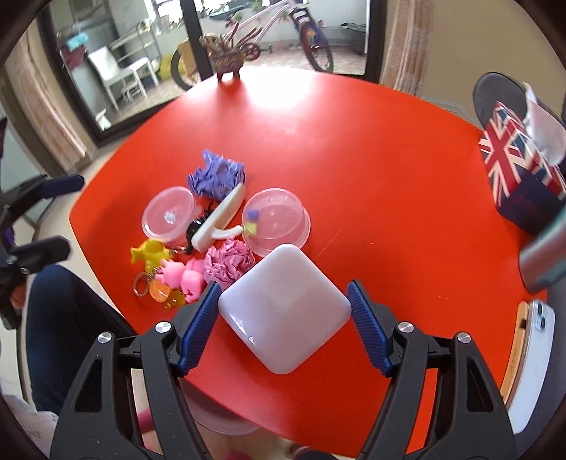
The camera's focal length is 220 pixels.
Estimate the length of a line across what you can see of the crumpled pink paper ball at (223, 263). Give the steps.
Physical span ≈ 4.1 cm
Opposite edges: (205, 280), (247, 244)
Span in the image = √((247 - 205)² + (280 - 244)²) = 55 px
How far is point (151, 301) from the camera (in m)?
0.17
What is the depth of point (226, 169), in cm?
19.4
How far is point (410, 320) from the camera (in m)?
0.14
